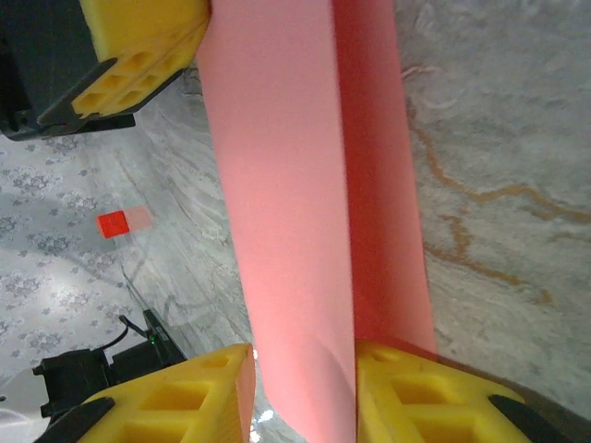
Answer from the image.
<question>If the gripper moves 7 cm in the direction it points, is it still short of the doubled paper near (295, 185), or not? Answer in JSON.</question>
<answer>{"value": false}</answer>
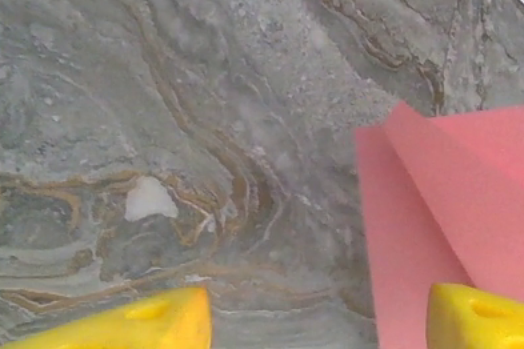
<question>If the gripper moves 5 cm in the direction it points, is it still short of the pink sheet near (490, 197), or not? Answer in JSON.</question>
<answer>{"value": true}</answer>
